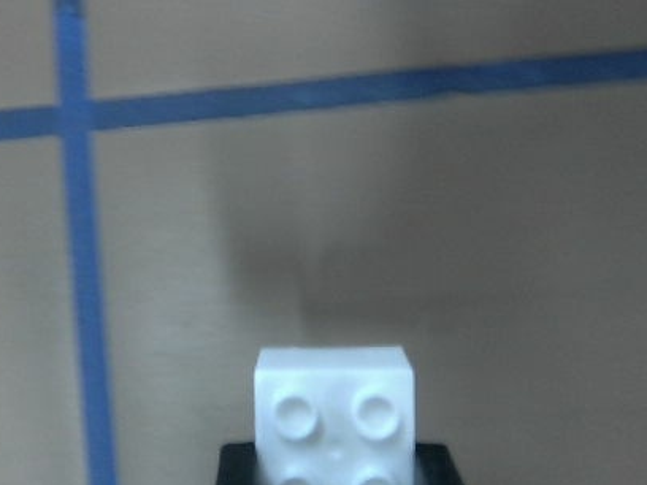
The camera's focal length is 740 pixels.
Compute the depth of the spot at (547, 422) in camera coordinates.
~0.224 m
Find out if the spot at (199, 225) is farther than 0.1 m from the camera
Yes
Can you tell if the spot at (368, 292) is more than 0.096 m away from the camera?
Yes
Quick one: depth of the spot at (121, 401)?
~0.222 m
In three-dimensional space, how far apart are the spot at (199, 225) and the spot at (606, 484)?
~0.143 m
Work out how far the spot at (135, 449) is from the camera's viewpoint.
~0.224 m
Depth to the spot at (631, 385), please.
~0.222 m
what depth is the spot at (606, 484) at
~0.226 m
